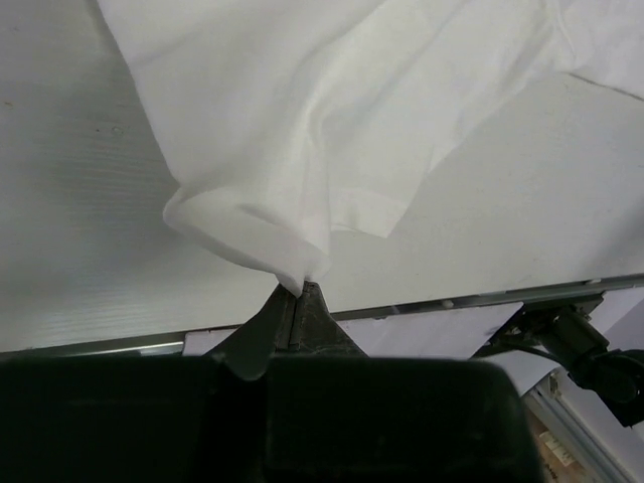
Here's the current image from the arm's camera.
Which one is closer to the lens, the surface at [388, 435] or the surface at [34, 108], in this image? the surface at [388, 435]
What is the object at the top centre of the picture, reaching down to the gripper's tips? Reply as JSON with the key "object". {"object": "cloth"}
what is distance of the cloth at [302, 121] to the camera 17.8 cm
Can you tell how far the surface at [293, 335] is from the camera? 9.2 cm
Need depth of the surface at [45, 305] from the camera. 19.5 cm
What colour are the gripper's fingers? Black
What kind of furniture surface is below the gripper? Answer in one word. Table
